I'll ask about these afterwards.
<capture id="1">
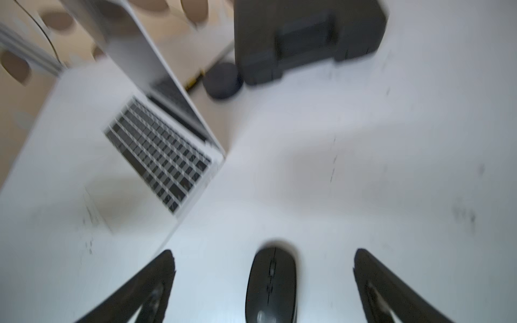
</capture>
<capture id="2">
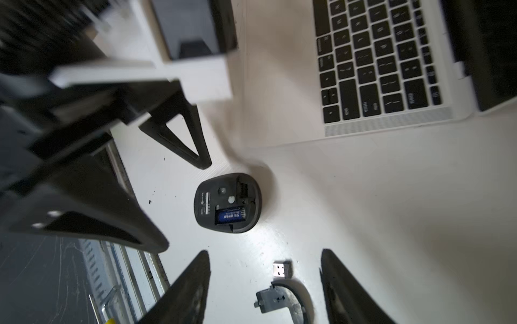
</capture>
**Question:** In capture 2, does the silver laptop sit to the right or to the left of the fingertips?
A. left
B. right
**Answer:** B

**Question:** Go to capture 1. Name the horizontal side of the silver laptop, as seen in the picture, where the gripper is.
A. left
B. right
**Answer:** B

